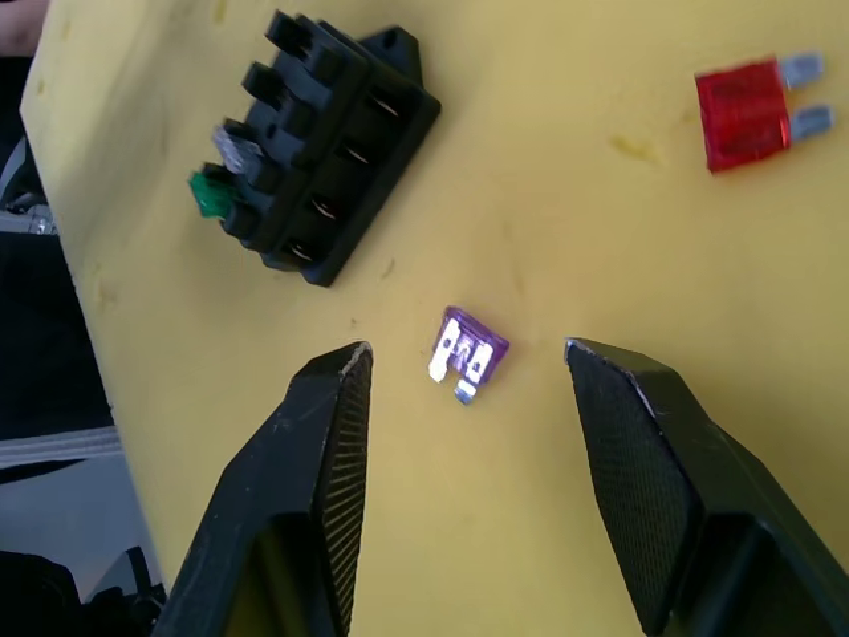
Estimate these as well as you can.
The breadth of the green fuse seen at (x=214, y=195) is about 12 mm.
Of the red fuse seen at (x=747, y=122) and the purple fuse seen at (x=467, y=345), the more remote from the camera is the purple fuse.
